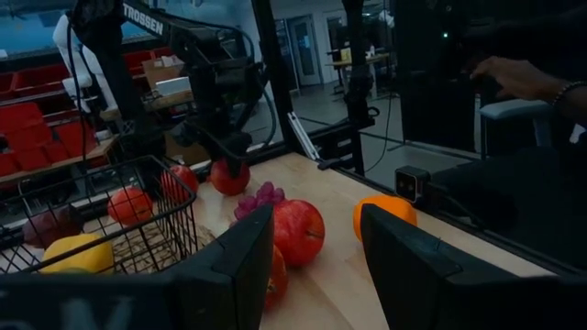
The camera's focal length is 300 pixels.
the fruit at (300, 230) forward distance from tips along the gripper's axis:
0.214 meters
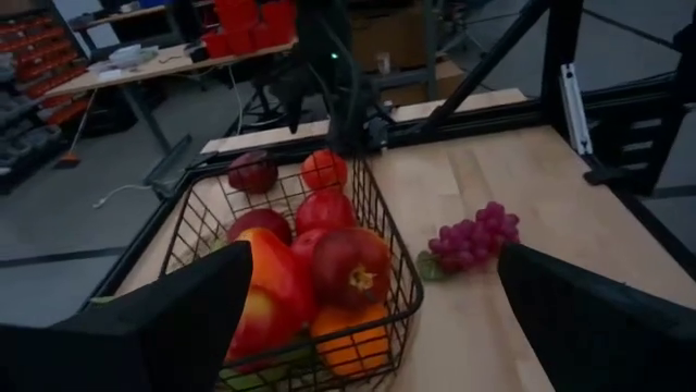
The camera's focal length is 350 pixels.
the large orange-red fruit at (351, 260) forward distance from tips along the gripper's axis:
0.168 meters
